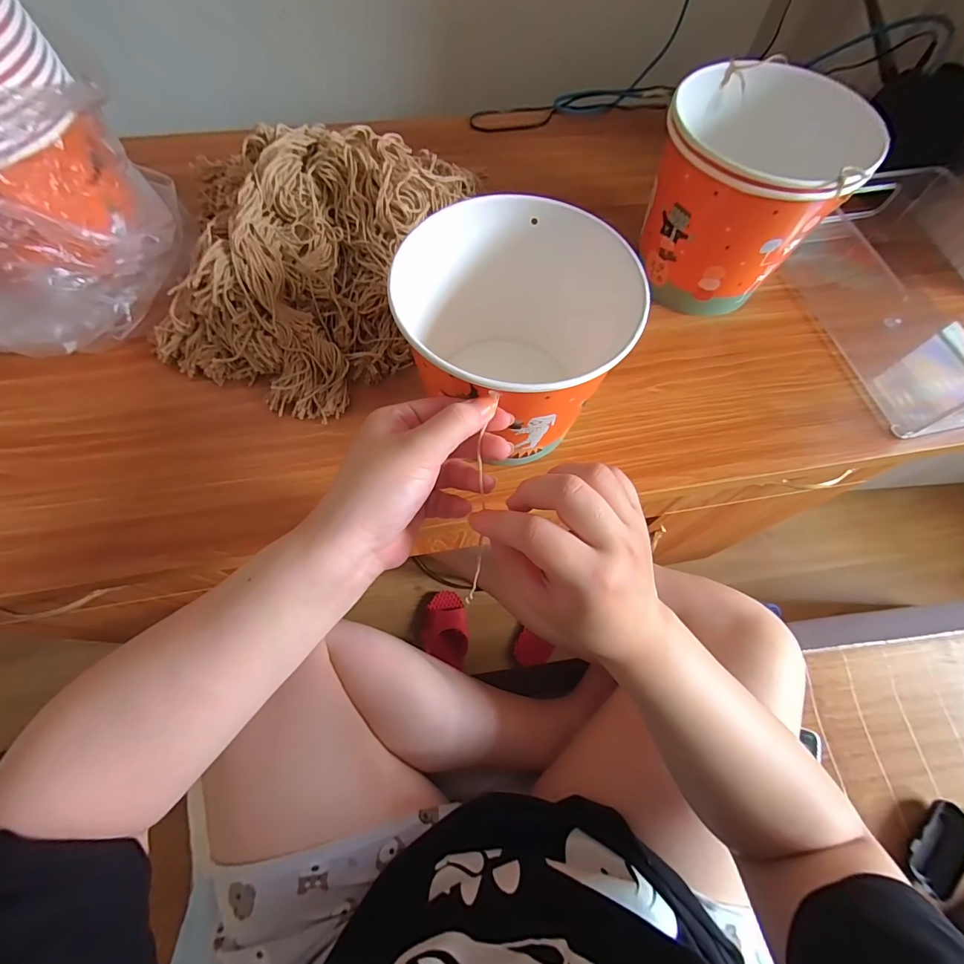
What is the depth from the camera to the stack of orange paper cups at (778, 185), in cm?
39.9
